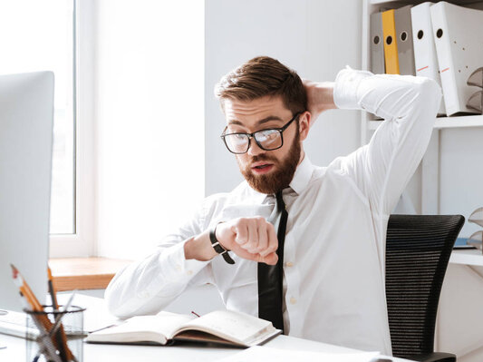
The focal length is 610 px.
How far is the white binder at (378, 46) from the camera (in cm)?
210.9
